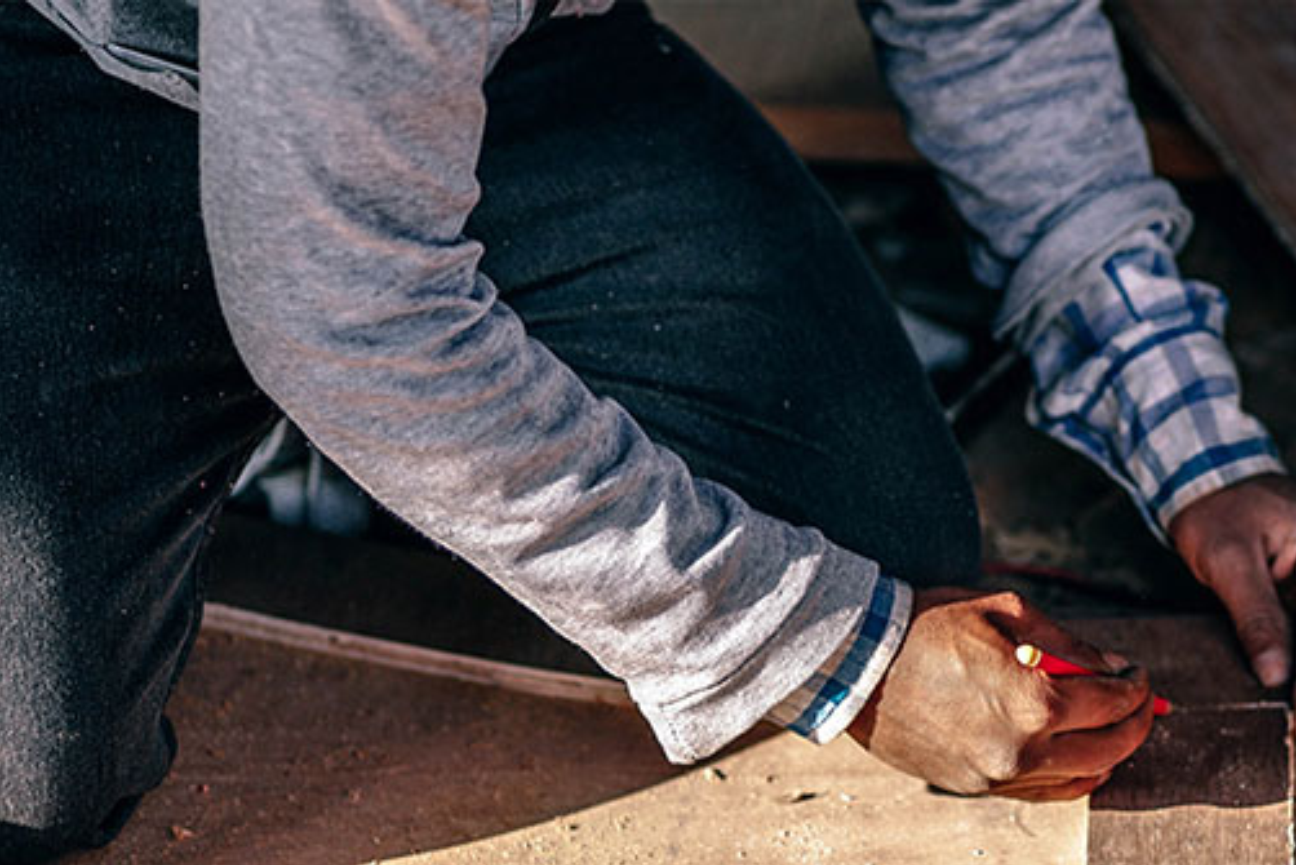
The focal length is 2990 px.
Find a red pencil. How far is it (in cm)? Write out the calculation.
Pixel: (1070, 670)
Endpoints: (1018, 649), (1170, 708)
Span in pixels = √((1170 - 1018)² + (708 - 649)²) = 163 px
Physical span ≈ 9.5 cm
Distance from the camera = focal length · physical span / span in pixels = 2990 · 9.5 / 163 = 174.3 cm
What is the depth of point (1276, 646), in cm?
192.0
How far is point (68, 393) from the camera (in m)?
1.78
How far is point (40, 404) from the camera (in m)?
1.77
